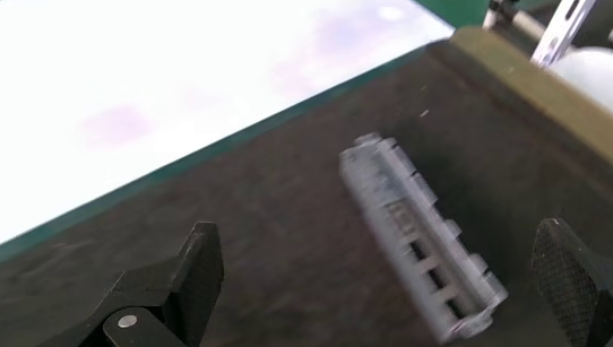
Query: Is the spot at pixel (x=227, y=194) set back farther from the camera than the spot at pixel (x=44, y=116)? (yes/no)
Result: No.
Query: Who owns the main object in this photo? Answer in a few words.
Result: Can't tell from the photo
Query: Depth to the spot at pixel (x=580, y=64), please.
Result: 46.5 centimeters.
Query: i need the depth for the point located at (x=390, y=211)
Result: 30.4 centimeters.
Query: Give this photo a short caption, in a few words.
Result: Grey slotted part on a dark surface
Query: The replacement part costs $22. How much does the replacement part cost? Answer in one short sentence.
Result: The replacement part costs $22.
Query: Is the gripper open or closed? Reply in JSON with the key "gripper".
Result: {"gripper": "open"}
